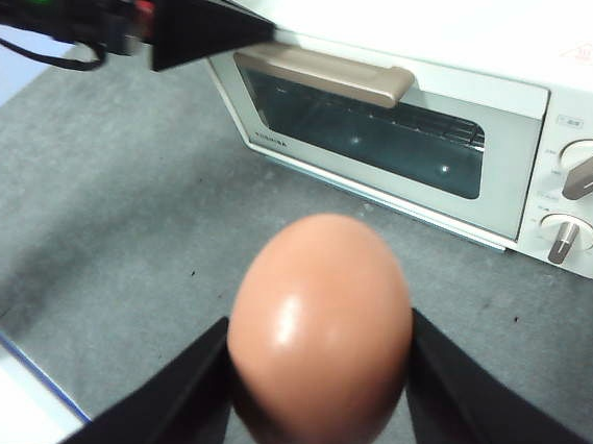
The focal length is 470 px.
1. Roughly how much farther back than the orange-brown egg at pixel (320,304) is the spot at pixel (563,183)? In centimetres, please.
19.8
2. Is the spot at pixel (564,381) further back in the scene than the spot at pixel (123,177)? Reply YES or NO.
NO.
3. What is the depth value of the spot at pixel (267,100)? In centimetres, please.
44.6
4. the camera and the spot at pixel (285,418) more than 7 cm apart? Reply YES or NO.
YES.
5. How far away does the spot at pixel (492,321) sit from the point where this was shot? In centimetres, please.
37.9
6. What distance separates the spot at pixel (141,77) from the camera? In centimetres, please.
69.9
